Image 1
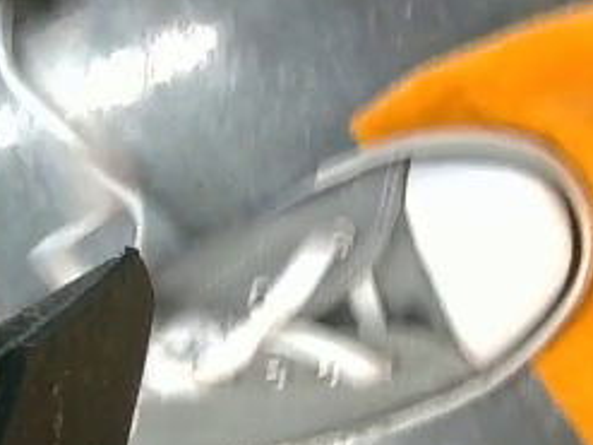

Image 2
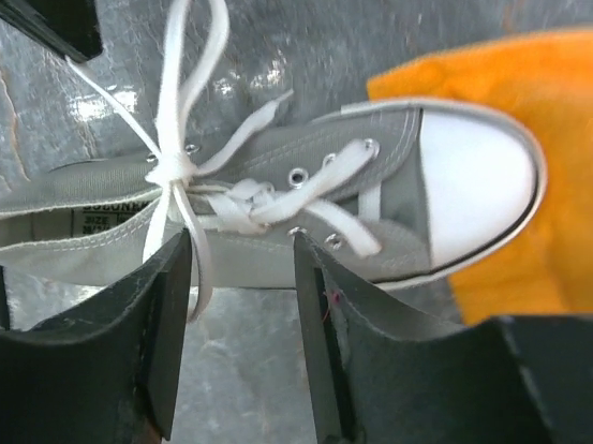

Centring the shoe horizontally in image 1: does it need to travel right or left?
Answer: Left
